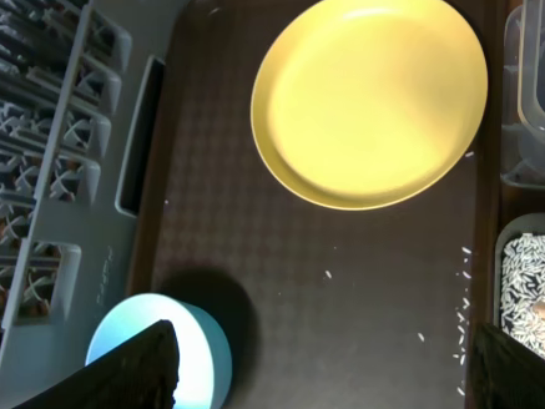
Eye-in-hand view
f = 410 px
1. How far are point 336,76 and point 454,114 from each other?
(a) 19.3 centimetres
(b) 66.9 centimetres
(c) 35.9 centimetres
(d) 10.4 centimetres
d
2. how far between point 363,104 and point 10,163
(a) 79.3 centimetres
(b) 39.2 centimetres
b
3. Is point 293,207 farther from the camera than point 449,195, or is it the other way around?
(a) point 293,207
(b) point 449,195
a
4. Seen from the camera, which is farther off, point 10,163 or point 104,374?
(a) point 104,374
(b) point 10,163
b
